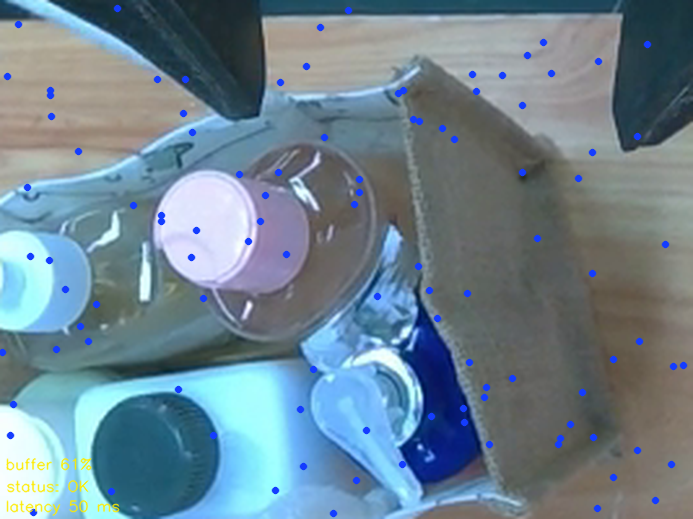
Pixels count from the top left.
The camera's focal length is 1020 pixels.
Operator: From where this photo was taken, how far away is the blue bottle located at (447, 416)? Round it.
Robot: 30 centimetres
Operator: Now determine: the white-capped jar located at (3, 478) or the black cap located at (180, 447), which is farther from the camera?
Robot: the white-capped jar
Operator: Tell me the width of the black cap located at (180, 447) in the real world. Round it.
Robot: 4 centimetres
